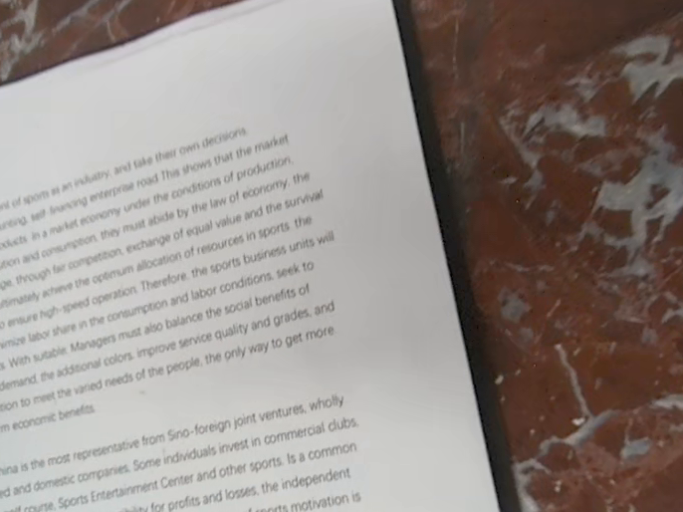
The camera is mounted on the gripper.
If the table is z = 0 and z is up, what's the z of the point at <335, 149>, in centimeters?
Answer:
0.0
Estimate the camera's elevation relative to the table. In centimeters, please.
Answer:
19.8
